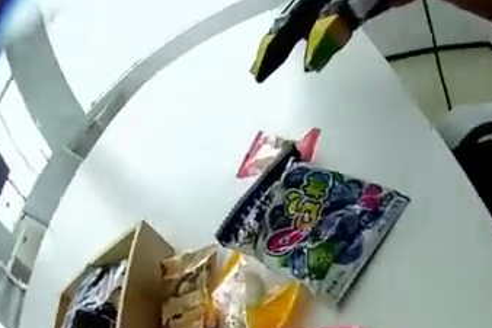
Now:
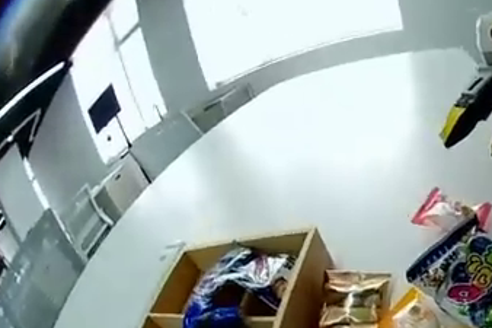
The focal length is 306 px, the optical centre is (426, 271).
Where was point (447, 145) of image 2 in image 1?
[260, 78]
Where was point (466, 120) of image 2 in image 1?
[279, 46]
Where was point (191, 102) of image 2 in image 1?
[70, 134]
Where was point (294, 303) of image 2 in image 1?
[129, 311]
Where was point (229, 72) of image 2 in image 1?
[100, 87]
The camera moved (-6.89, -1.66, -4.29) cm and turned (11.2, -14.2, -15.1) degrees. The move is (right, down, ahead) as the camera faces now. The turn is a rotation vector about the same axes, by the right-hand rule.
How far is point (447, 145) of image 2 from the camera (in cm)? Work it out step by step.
Same point in image 1: (260, 78)
Lens distortion: too large to triangulate
Estimated depth ≈ 28.7 cm
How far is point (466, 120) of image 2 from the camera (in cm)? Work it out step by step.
Same point in image 1: (279, 46)
Lens distortion: too large to triangulate
Estimated depth ≈ 28.8 cm
